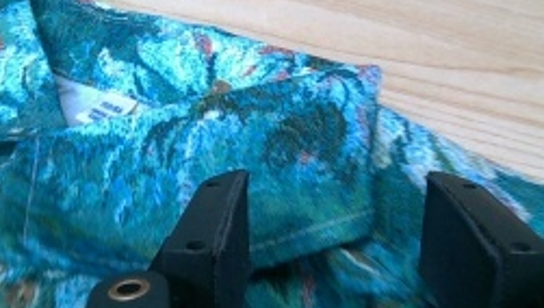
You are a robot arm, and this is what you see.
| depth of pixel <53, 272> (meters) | 0.115 |
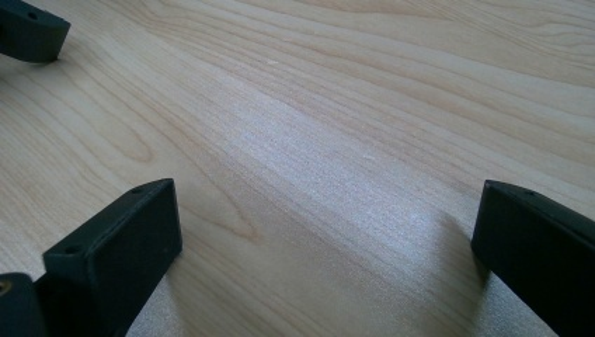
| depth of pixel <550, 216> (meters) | 0.062 |
